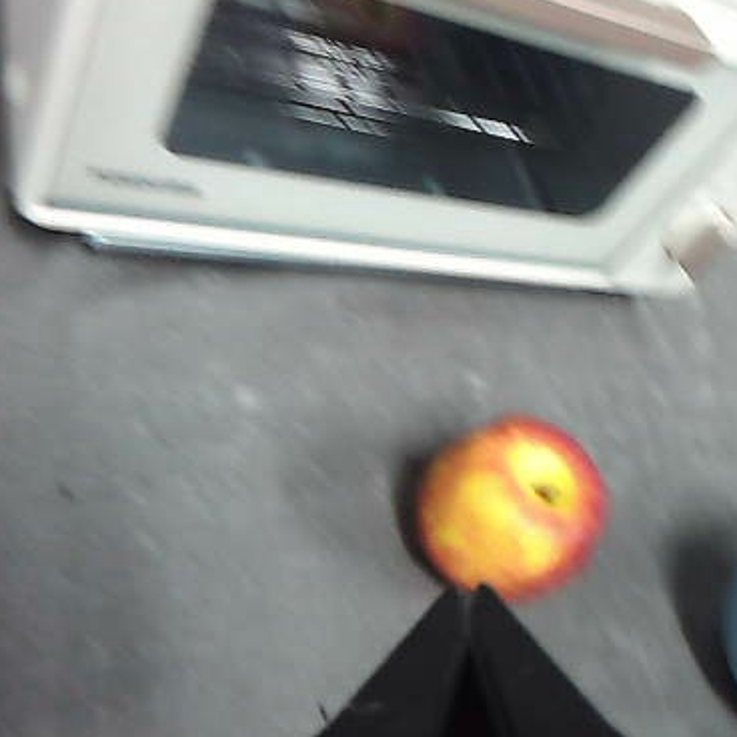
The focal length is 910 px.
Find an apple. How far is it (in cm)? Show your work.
Location: (515, 491)
Edge pixels: (428, 552), (596, 468)
Size in pixels = sqrt((596 - 428)**2 + (552 - 468)**2) = 188 px
True size ~ 7.9 cm
Depth = focal length * true size / size in pixels = 910 * 7.9 / 188 = 38.2 cm
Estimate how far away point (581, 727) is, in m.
0.083
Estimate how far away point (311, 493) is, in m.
0.386
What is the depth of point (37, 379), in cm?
35.4
